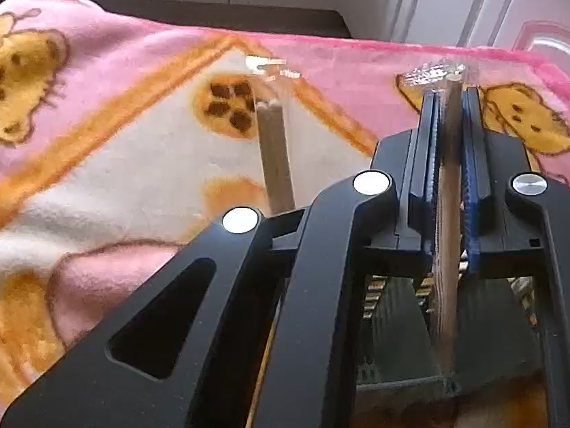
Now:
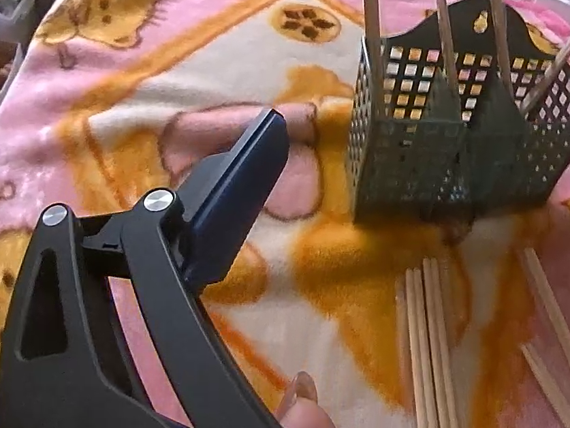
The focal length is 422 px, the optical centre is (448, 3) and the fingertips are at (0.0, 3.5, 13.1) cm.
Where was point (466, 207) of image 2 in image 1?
[445, 399]
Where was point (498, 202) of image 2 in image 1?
[487, 385]
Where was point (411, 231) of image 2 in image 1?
out of view
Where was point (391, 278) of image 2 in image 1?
out of view
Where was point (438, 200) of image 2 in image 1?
[406, 389]
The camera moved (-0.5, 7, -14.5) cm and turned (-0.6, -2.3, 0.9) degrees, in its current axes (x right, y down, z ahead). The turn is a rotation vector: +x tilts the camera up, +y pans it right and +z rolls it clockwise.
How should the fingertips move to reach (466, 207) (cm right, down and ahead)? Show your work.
In image 1: (445, 399)
Lens distortion: too large to triangulate
Depth: about 31.1 cm
Right of the camera: about 1.4 cm
Down from the camera: about 16.4 cm
Offset = (right, down, depth) - fingertips = (1.4, 16.4, 31.1) - (0.0, 3.5, 13.1) = (1.4, 12.9, 18.0) cm
If I closed now, would that point be between the fingertips? no
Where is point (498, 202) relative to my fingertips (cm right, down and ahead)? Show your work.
In image 1: (487, 385)
Lens distortion: too large to triangulate
Depth: about 32.3 cm
Right of the camera: about 4.1 cm
Down from the camera: about 16.7 cm
Offset = (right, down, depth) - fingertips = (4.1, 16.7, 32.3) - (0.0, 3.5, 13.1) = (4.1, 13.2, 19.2) cm
If I closed now, would that point be between the fingertips? no
